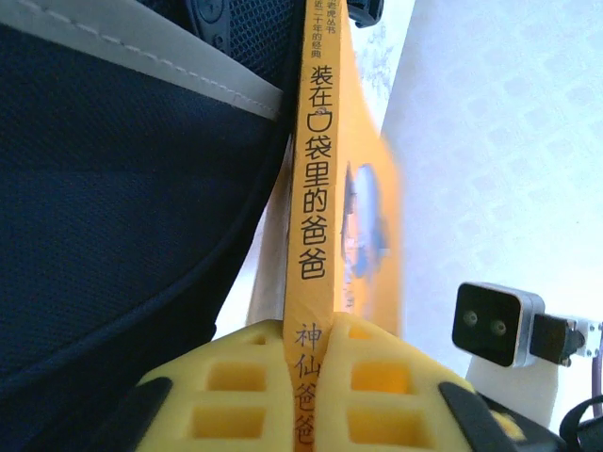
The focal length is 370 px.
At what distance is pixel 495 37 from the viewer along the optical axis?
48.1 cm

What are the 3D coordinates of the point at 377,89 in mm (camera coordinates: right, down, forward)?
(92, -160, 431)

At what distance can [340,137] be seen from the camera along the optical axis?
0.310 feet

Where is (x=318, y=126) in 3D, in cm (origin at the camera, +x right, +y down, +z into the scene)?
(0.5, -2.5, 9.2)

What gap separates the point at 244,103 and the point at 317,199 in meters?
0.036

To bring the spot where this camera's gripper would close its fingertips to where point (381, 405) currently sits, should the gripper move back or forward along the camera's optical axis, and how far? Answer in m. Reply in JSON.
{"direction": "back", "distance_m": 0.036}

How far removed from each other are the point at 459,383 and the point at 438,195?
20.12 inches

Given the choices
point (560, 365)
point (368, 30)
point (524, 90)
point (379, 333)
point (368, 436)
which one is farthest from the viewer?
point (524, 90)

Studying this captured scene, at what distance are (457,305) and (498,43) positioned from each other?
0.419 meters

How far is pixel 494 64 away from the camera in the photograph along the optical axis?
0.486 metres

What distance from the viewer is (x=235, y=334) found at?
81 mm

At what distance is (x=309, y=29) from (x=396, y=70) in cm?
43.7

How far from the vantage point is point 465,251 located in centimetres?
53.8

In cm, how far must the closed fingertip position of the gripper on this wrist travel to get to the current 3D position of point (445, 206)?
49.5

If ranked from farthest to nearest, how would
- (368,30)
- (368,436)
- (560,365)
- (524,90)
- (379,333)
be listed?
(524,90) → (368,30) → (560,365) → (379,333) → (368,436)

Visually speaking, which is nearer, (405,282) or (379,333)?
(379,333)

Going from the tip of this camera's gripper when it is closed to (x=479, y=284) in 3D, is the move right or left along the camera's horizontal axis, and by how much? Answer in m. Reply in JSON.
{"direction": "right", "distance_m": 0.107}

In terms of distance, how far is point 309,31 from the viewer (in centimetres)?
9.9

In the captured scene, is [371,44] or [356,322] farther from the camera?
[371,44]

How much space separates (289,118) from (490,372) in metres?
0.191

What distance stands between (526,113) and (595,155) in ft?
0.323

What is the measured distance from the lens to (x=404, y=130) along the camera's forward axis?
539 mm

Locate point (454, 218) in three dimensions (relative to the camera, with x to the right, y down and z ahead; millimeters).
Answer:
(228, -9, 536)

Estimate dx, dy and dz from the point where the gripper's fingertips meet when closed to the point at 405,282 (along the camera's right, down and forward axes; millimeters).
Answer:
(167, 60, 483)

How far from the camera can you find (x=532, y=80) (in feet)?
1.550

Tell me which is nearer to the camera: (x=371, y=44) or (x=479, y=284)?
(x=479, y=284)

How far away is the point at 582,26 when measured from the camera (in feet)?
1.461
